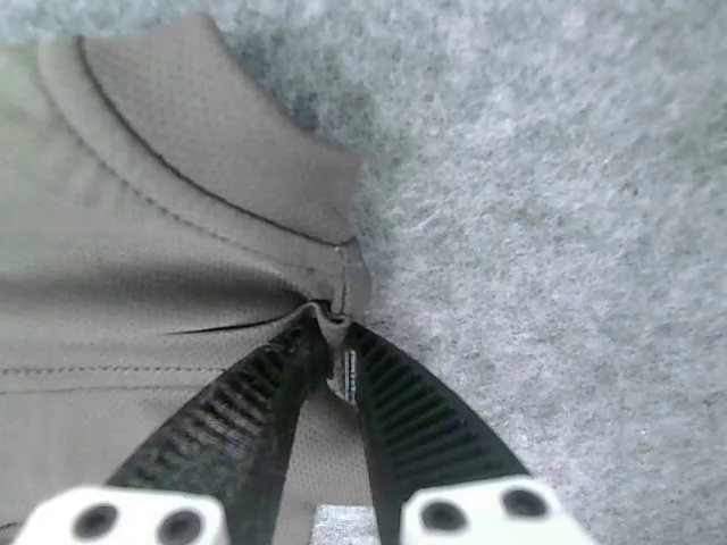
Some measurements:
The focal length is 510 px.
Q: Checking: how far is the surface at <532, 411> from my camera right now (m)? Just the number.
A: 0.146
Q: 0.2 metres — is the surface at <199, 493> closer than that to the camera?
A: yes
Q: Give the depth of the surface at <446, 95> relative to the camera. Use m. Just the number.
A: 0.097
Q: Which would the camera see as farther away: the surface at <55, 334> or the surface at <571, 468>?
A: surface at <571, 468>
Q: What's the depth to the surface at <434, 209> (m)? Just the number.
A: 0.110
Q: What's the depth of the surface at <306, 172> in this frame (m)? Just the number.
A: 0.103
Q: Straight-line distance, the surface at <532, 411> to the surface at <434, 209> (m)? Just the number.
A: 0.072
